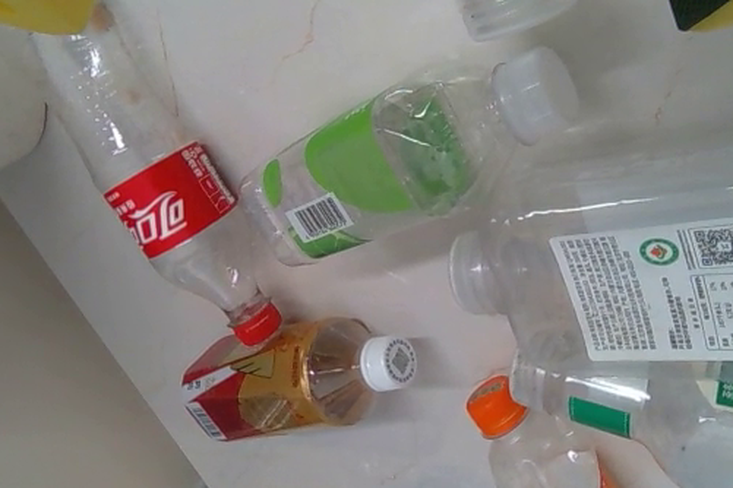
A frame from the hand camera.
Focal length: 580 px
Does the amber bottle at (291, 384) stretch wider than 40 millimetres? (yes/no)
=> yes
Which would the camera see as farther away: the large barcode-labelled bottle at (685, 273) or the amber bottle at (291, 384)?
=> the amber bottle
